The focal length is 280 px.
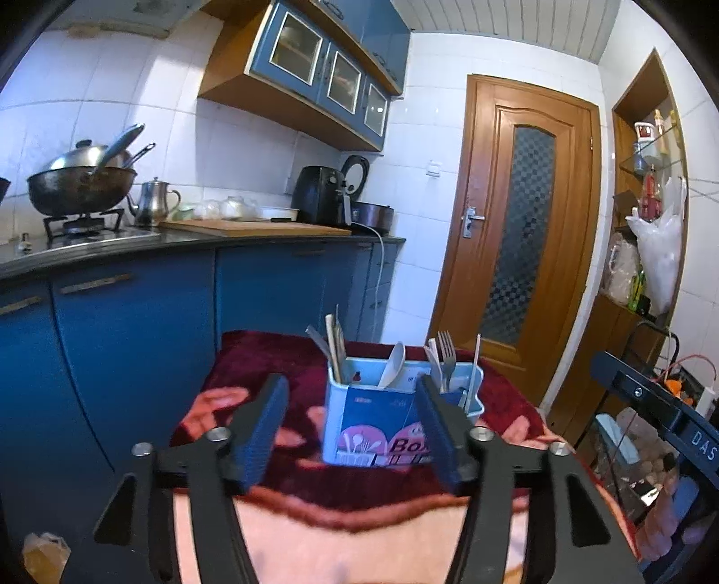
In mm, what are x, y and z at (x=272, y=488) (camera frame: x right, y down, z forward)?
(-83, 187, 232)

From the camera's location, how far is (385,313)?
1.755 m

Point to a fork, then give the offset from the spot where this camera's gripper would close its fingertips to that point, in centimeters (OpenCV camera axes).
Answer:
(447, 355), offset (11.7, 2.5, 19.5)

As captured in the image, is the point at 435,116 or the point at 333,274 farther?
the point at 435,116

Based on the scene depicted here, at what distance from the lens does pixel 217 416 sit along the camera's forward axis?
1.044ft

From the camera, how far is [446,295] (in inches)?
60.56

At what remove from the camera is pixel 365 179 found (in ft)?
5.209

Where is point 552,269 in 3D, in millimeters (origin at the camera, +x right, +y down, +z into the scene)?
(1103, -207, 1234)

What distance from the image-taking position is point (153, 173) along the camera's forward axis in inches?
27.84

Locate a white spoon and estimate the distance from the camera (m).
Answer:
(393, 366), 0.298 m

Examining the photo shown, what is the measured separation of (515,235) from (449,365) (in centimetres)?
132.4

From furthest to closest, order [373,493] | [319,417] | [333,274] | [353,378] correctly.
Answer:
[333,274] → [319,417] → [353,378] → [373,493]

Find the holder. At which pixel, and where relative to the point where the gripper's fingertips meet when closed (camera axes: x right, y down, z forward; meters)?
(382, 422), offset (0.030, 0.082, 0.131)

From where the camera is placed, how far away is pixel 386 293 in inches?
65.41

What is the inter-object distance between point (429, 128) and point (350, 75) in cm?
60.1

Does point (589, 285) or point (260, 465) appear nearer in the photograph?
point (260, 465)

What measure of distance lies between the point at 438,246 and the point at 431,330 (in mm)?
502

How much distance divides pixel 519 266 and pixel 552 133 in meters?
0.840

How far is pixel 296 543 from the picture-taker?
178 millimetres

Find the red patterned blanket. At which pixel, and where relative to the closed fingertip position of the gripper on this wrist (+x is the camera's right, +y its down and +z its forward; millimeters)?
[252, 364], offset (-174, 64, 320)

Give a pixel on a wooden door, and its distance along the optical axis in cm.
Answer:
(517,234), 129.1 cm

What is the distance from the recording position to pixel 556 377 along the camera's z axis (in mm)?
1294
